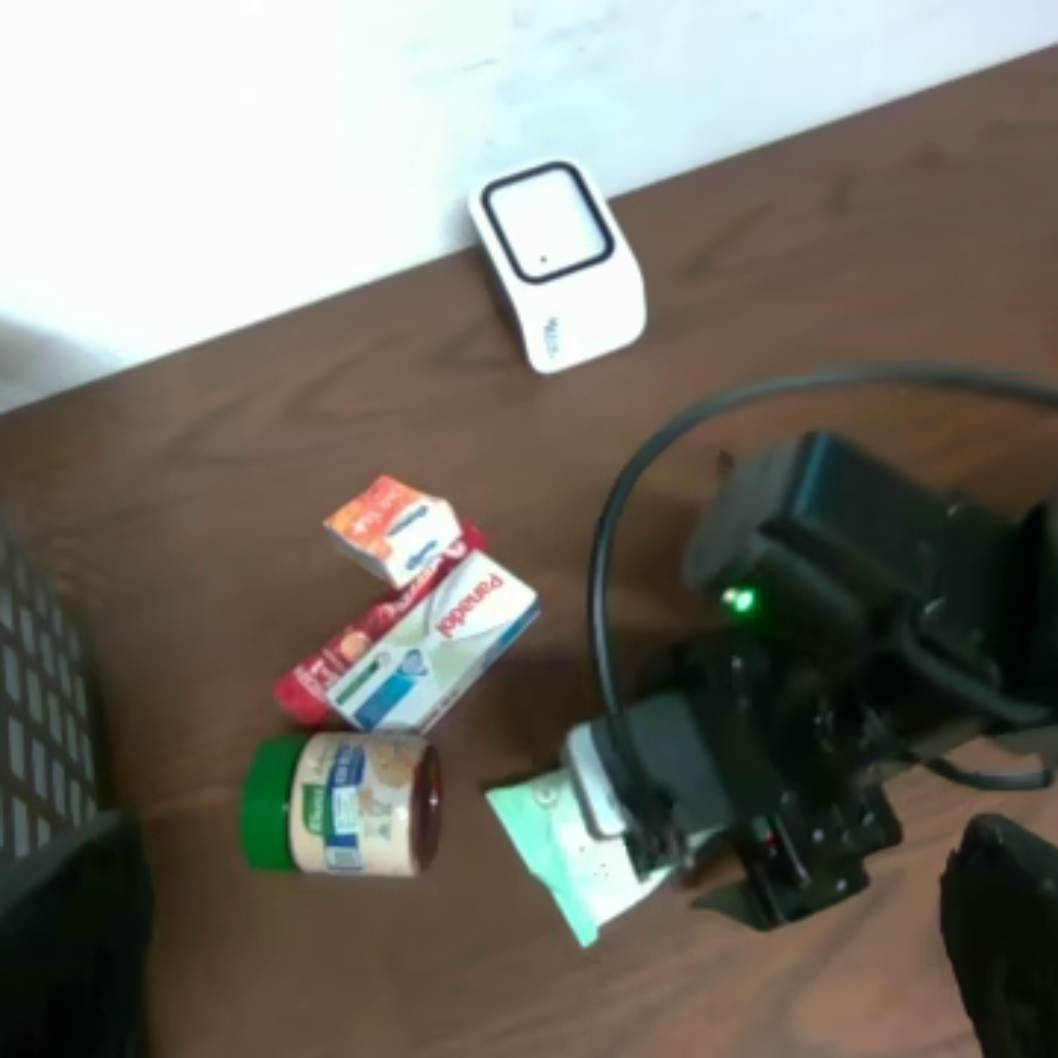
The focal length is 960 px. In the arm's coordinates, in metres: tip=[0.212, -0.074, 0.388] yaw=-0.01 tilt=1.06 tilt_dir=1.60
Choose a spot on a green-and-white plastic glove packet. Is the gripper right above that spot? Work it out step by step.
Green-and-white plastic glove packet: pixel (580, 865)
Where the gripper would land: below the picture
Offset right in the picture: about -0.003 m
Offset up in the picture: about 0.103 m
Picture right, in the arm's axes = (cos(yaw), sin(yaw)) = (cos(-0.01), sin(-0.01)) = (1.000, -0.010)
Picture up, in the arm's axes = (-sin(yaw), cos(yaw)) = (0.010, 1.000)
Move = offset right * picture right + offset up * picture up = -0.003 * (1.000, -0.010) + 0.103 * (0.010, 1.000) = (-0.002, 0.103) m
Target = tip + move = (0.212, -0.074) + (-0.002, 0.103) = (0.210, 0.029) m
Length of the move = sqrt((-0.002)^2 + 0.103^2) = 0.103 m
Lined up (within 0.02 m)? 0.103 >= 0.02, so no
